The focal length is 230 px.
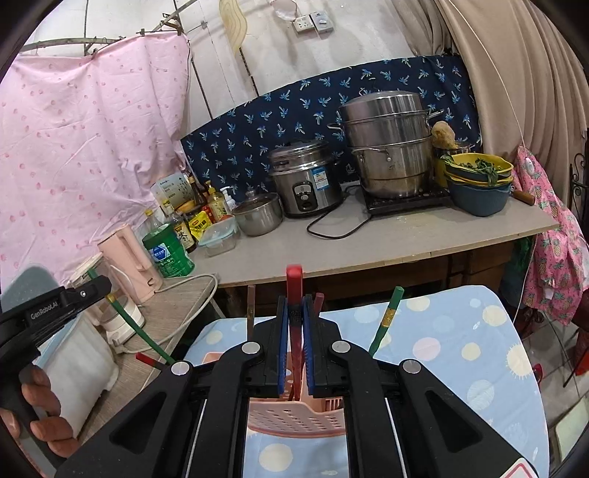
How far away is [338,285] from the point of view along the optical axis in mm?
626

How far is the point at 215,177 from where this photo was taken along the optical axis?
3.738 feet

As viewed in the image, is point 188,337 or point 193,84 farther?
point 193,84

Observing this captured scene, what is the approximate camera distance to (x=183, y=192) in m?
1.050

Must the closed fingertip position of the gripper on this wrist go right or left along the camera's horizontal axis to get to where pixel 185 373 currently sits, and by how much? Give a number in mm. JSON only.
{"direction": "left", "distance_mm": 36}

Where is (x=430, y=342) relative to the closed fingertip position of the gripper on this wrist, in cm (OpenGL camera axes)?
(22.3, -12.3, -18.1)

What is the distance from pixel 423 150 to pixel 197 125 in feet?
3.703

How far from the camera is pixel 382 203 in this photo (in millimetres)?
659

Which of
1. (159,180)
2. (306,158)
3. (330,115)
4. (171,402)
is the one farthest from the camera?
(159,180)

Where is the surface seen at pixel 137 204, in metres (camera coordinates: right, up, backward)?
(-0.673, 0.181, -0.787)

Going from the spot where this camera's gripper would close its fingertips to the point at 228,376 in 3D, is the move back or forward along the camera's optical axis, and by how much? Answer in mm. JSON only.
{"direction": "back", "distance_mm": 71}

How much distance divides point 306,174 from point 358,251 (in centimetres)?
33.7

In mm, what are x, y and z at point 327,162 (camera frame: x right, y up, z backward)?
(110, 299, -760)

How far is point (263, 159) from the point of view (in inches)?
40.81

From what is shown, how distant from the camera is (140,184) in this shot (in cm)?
82.9

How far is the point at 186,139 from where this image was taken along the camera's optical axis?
101.5 cm

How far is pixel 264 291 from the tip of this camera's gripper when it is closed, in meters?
0.521

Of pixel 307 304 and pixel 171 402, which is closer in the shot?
pixel 171 402

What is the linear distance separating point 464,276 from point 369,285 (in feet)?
1.176

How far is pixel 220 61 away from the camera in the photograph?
2.797ft

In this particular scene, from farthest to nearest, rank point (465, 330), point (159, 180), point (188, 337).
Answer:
point (159, 180) → point (188, 337) → point (465, 330)

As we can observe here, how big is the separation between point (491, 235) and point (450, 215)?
0.157 m

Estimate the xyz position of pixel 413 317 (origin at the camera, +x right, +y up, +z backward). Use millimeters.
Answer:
(217, -130, -370)

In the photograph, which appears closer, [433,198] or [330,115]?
[433,198]

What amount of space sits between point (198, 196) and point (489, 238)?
1.133 metres

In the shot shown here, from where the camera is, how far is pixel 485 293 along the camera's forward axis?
0.332 m

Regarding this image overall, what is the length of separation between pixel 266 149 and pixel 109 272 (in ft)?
2.748
